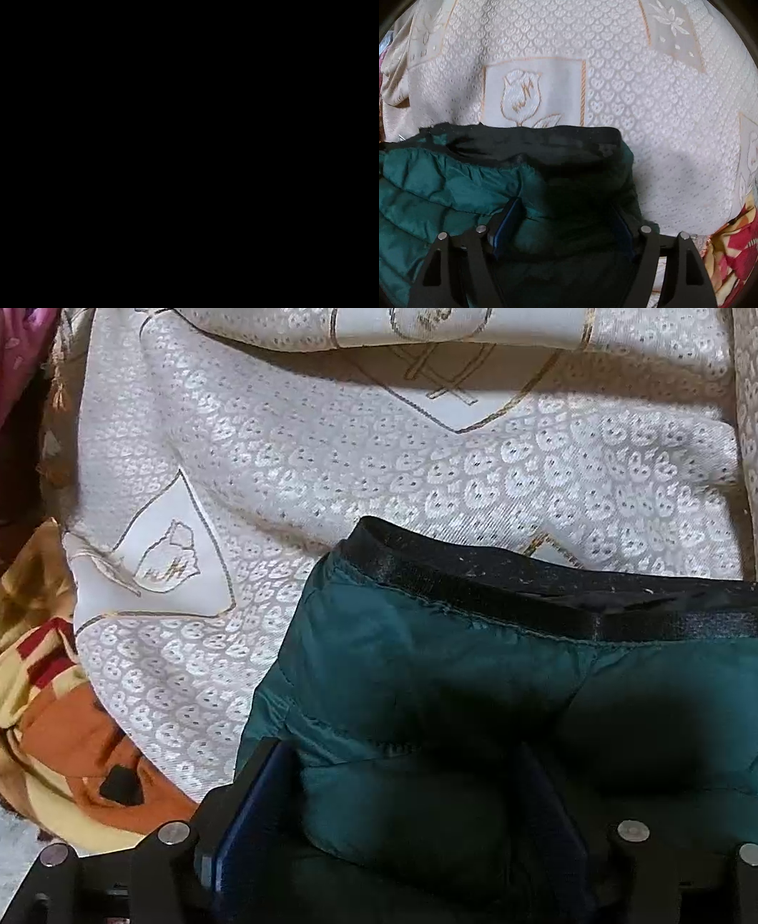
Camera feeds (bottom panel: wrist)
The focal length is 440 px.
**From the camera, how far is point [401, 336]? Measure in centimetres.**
Around 17.1 cm

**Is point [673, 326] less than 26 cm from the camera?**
Yes

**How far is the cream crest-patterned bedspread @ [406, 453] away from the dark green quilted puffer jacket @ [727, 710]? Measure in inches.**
Around 6.0 in

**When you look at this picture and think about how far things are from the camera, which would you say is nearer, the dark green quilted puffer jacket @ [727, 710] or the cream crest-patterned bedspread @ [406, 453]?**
The dark green quilted puffer jacket

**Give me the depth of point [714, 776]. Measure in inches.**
Around 3.3 in

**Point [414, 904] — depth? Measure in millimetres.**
Around 85 mm

